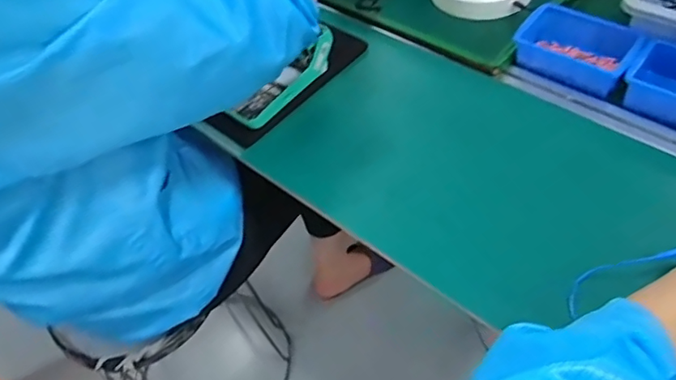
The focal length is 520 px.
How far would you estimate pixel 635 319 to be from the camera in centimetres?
37.7

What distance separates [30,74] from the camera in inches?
18.24

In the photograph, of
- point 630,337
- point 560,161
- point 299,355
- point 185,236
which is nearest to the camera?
point 630,337

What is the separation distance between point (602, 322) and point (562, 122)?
316mm

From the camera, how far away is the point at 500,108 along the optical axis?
65.1 cm

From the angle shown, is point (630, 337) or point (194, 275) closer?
point (630, 337)

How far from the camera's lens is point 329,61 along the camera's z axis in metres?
0.752

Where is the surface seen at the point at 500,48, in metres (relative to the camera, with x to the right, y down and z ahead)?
(0.233, -0.203, 0.724)

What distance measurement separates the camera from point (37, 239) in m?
0.604

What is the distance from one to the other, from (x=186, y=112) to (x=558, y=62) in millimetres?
462

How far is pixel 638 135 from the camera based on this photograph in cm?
59.6

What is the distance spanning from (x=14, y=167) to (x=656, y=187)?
66.3 centimetres

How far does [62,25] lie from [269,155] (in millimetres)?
284

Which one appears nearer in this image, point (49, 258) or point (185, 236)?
point (49, 258)

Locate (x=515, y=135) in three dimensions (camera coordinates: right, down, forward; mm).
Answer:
(220, -67, 631)

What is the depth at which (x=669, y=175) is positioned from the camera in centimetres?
56.0

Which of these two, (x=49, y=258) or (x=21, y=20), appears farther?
(x=49, y=258)

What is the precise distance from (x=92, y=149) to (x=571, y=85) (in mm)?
576

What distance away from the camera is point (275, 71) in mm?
596

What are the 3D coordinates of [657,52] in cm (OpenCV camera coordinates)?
(39.8, -17.1, 61.8)

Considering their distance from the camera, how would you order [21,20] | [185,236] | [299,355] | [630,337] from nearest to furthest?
1. [630,337]
2. [21,20]
3. [185,236]
4. [299,355]

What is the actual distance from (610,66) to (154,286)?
0.648 metres

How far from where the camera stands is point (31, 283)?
0.627 metres
